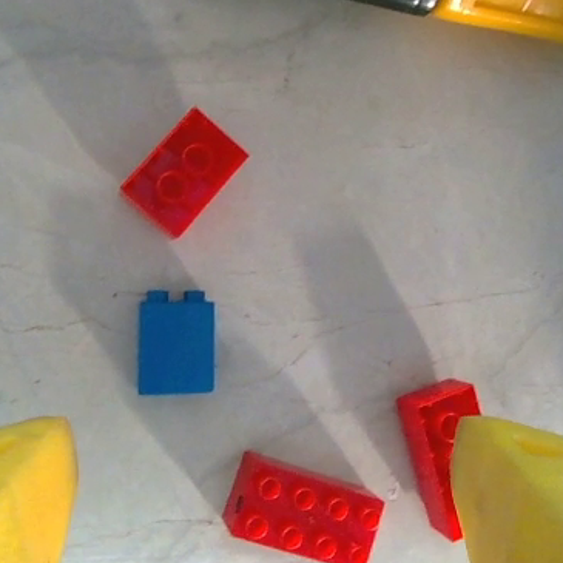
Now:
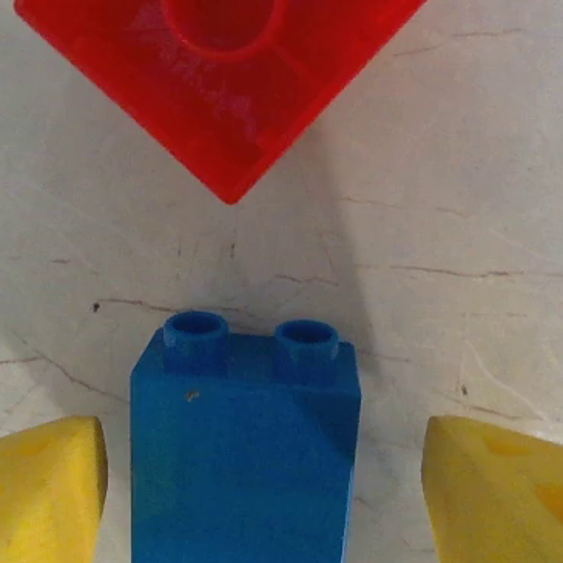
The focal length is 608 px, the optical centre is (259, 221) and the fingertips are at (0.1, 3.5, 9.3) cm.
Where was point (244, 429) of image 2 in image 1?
[177, 322]
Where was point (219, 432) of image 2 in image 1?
[168, 324]
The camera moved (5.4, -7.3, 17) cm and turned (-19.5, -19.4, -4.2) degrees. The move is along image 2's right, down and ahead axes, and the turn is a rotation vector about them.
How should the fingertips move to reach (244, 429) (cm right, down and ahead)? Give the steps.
Match in image 1: (177, 322)
Lens distortion: small
Without the rotation = (177, 322) rotated by (19.5, 19.4, 4.2) degrees = (388, 113)
Disparity in y = 113 - 429 = -316 px
Pixels from centre = 113 - 221 = -108 px
Depth = (focal length * move down - pixels from centre * move ahead) / disparity = (608 * (-7.3) - (-108) * 17) / (-316) = (-4438.4 - (-1836)) / (-316) = -2602.4 / (-316) = 8.2 cm
Right of the camera = (x - centre x) * depth / focal length = (244 - 259) * 8.2 / 608 = -0.2 cm
Down from the camera = (y - centre y) * depth / focal length = (429 - 221) * 8.2 / 608 = 2.8 cm
Offset = (right, down, depth) - fingertips = (-0.2, 2.8, 8.2) - (0.1, 3.5, 9.3) = (-0.3, -0.7, -1.1) cm
Between the fingers? maybe
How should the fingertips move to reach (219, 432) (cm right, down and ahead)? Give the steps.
Match in image 1: (168, 324)
Lens distortion: small
Without the rotation = (168, 324) rotated by (19.5, 19.4, 4.2) degrees = (378, 114)
Disparity in y = 114 - 432 = -318 px
Pixels from centre = 114 - 221 = -107 px
Depth = (focal length * move down - pixels from centre * move ahead) / disparity = (608 * (-7.3) - (-107) * 17) / (-318) = (-4438.4 - (-1819)) / (-318) = -2619.4 / (-318) = 8.2 cm
Right of the camera = (x - centre x) * depth / focal length = (219 - 259) * 8.2 / 608 = -0.5 cm
Down from the camera = (y - centre y) * depth / focal length = (432 - 221) * 8.2 / 608 = 2.8 cm
Offset = (right, down, depth) - fingertips = (-0.5, 2.8, 8.2) - (0.1, 3.5, 9.3) = (-0.6, -0.7, -1.1) cm
Between the fingers? maybe
